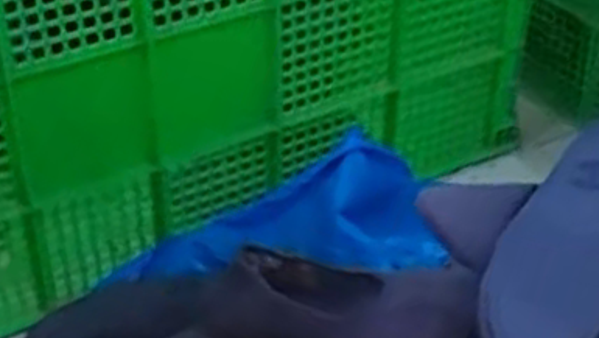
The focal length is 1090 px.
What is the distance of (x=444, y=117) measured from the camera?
54.76 inches

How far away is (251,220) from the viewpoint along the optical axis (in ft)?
4.066

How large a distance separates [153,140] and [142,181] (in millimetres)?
46

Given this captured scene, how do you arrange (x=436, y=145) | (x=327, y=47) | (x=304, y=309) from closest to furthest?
1. (x=304, y=309)
2. (x=327, y=47)
3. (x=436, y=145)

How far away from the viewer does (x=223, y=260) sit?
1.167m

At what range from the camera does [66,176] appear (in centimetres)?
109.0

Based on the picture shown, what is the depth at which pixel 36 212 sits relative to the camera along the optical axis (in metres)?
1.097

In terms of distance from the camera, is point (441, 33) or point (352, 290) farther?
point (441, 33)

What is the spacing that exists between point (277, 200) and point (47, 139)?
0.973 ft

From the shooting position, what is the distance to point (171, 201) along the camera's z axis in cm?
119.0

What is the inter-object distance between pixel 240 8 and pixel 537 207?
0.429 metres

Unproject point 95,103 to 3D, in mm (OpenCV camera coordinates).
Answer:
(-199, -64, 1068)

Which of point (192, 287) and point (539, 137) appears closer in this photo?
point (192, 287)

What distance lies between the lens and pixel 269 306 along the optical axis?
946 mm

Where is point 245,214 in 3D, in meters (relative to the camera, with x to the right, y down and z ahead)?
(-0.062, 0.051, 1.244)

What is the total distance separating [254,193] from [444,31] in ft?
0.973

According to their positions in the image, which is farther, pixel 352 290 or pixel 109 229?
pixel 109 229

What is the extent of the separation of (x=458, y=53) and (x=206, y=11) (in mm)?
359

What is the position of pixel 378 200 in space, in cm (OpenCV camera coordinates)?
(8.9, 3.5, 123.6)

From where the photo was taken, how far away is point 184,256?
46.28 inches

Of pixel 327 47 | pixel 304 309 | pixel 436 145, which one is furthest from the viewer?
pixel 436 145

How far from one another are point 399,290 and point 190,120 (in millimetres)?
347

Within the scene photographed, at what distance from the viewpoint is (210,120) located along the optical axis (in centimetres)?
116.0
